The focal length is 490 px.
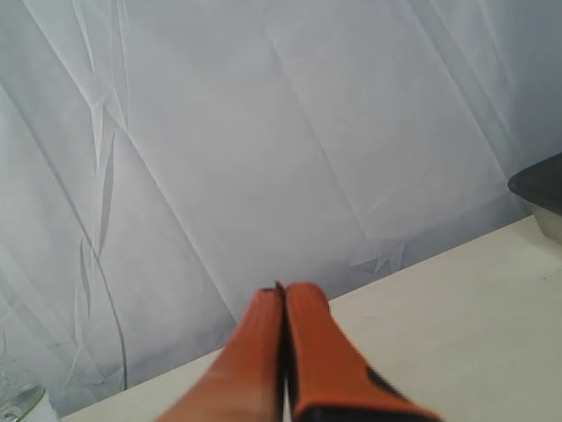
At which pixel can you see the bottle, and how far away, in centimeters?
(6, 417), 44.7 centimeters

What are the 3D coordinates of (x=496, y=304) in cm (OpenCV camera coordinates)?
(23.1, 9.9, 53.2)

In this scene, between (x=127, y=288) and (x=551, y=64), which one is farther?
(x=127, y=288)

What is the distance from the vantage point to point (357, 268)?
760 mm

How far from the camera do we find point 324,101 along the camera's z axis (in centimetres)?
68.7

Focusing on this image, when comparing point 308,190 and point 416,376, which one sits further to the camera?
point 308,190

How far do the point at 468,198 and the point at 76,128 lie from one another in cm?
57.6

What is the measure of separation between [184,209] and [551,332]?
19.36 inches

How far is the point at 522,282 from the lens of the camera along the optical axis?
545mm

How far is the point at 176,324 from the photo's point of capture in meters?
0.788

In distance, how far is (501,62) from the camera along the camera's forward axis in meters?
0.669

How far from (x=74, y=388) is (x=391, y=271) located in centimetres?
54.5

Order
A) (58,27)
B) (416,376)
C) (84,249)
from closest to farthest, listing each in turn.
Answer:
(416,376), (58,27), (84,249)

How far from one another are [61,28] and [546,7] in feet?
2.140

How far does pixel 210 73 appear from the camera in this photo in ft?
2.223

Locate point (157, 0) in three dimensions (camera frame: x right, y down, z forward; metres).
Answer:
(-0.166, -0.284, 0.655)

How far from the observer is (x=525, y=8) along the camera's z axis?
2.130 ft

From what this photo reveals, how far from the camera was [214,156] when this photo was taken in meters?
0.709
